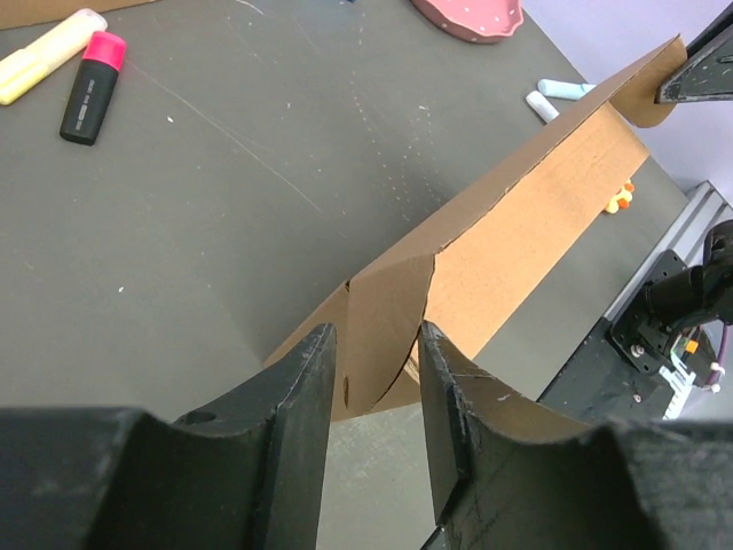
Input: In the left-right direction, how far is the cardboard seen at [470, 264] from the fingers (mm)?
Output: Estimate: 44mm right.
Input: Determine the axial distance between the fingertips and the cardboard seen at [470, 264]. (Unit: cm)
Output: 5.8cm.
